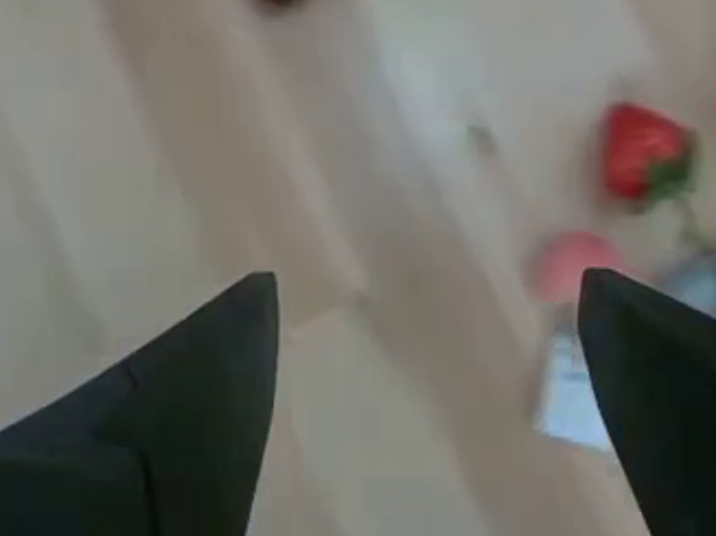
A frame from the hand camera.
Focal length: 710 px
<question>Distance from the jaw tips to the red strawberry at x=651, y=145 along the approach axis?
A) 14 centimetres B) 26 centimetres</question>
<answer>A</answer>
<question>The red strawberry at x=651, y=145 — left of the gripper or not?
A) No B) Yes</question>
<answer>A</answer>
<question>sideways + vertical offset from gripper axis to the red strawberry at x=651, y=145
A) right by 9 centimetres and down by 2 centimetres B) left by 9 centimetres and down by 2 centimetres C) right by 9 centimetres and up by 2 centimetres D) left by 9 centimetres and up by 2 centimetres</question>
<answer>A</answer>
